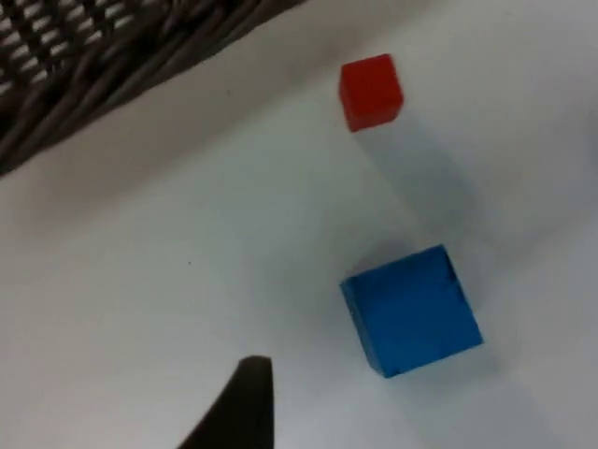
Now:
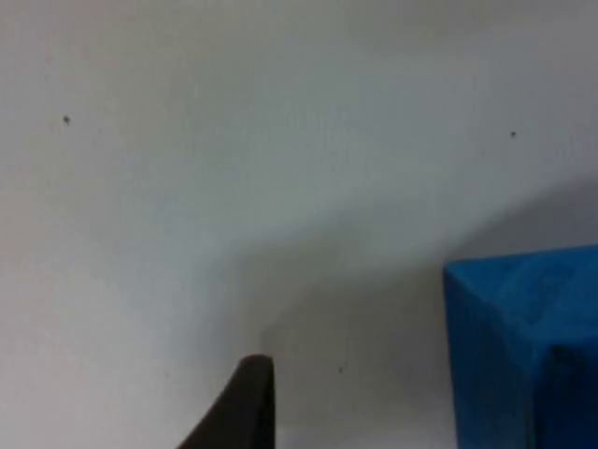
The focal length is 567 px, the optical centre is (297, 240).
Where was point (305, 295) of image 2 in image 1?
[295, 299]
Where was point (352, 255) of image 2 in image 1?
[309, 280]
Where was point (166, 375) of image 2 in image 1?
[248, 344]
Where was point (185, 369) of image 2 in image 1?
[255, 340]
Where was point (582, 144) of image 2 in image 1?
[381, 222]
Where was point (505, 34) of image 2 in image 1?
[343, 191]
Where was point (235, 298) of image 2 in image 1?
[269, 307]
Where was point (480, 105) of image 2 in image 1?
[341, 216]
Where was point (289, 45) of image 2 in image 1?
[269, 211]
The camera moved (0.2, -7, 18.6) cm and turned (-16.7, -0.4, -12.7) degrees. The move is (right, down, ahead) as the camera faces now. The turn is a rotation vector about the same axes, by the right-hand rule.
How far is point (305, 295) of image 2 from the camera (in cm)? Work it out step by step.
In image 1: (295, 299)
Lens distortion: small
Without the rotation = (295, 299) rotated by (16.7, 0.4, 12.7) degrees = (304, 132)
Shift in y = 132 - 295 = -163 px
Pixels from centre = 132 - 240 = -108 px
Depth = (focal length · move down - pixels from centre · move ahead) / shift = (567 · (-7) - (-108) · 18.6) / (-163) = (-3969 - (-2008.8)) / (-163) = -1960.2 / (-163) = 12.0 cm
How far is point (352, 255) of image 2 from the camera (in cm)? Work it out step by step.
In image 1: (309, 280)
Lens distortion: small
Without the rotation = (309, 280) rotated by (16.7, 0.4, 12.7) degrees = (323, 116)
Shift in y = 116 - 255 = -139 px
Pixels from centre = 116 - 240 = -124 px
Depth = (focal length · move down - pixels from centre · move ahead) / shift = (567 · (-7) - (-124) · 18.6) / (-139) = (-3969 - (-2306.4)) / (-139) = -1662.6 / (-139) = 12.0 cm
